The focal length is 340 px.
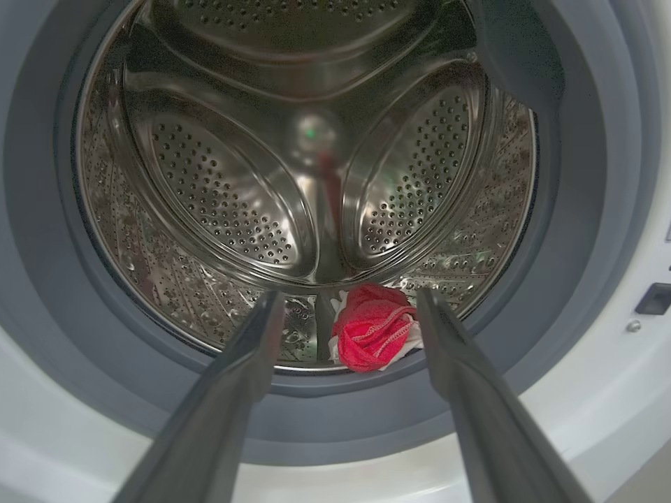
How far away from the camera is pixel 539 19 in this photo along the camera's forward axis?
131 millimetres

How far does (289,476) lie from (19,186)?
239 millimetres

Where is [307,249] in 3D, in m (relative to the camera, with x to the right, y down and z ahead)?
(-0.042, -0.003, 0.527)

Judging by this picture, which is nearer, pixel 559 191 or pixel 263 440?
pixel 559 191

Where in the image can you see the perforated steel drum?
(217, 188)

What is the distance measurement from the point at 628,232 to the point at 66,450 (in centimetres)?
34.1

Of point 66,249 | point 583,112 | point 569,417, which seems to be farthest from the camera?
point 569,417

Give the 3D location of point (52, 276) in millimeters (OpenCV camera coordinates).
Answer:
(-138, 12, 168)

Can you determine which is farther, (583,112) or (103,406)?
(103,406)

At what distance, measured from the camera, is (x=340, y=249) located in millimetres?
533

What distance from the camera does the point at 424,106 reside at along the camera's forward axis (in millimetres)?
434

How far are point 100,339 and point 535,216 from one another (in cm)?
26.3

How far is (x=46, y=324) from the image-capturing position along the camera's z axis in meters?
0.16

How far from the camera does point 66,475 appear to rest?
8.54 inches

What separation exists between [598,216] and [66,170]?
262 millimetres

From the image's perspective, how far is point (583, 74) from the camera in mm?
127

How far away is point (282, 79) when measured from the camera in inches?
16.01

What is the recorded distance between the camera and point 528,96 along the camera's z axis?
168 mm
